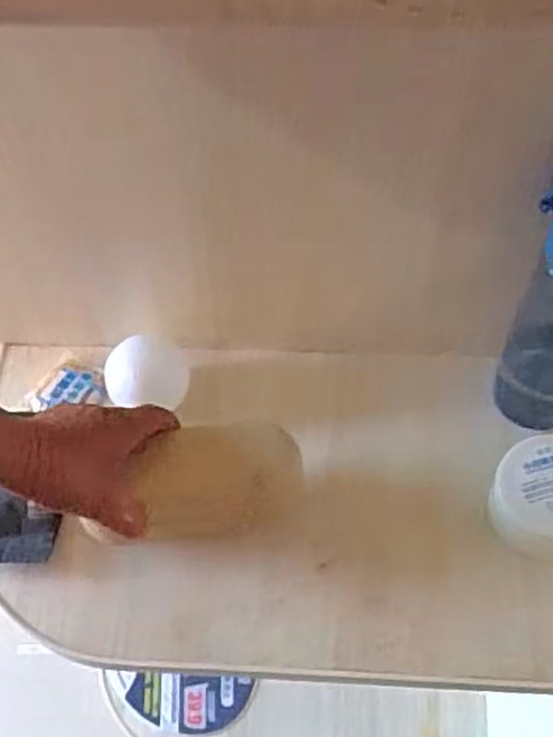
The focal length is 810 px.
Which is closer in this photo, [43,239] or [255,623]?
[255,623]

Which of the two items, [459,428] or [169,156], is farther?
[459,428]

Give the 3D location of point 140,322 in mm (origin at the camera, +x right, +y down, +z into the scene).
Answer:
(-117, -38, 701)

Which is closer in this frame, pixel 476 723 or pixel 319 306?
pixel 319 306

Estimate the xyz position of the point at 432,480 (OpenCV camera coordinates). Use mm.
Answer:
(123, 89, 633)

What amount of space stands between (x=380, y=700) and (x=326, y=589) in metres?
0.483

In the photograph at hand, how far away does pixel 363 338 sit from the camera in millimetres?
696

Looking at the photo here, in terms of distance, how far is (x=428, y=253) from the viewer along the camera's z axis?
619 mm

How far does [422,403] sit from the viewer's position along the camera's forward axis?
67.4 cm

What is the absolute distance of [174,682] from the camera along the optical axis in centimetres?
101.4

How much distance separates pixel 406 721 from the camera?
3.167ft

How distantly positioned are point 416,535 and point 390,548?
2.3cm

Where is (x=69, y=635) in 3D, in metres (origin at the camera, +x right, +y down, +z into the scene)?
(-0.149, 0.192, 0.563)

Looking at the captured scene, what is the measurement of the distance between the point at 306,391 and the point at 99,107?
0.287m

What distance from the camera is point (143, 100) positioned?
50.7 centimetres

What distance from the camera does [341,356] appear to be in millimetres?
699

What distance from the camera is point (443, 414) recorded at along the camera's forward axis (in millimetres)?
666

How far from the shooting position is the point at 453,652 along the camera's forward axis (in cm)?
54.7

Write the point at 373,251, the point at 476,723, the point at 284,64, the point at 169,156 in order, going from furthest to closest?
the point at 476,723, the point at 373,251, the point at 169,156, the point at 284,64

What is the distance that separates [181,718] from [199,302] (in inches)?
22.85

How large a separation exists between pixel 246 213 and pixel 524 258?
0.671ft

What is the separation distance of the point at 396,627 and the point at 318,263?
28.1cm

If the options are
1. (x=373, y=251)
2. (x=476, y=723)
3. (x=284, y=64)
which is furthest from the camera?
(x=476, y=723)
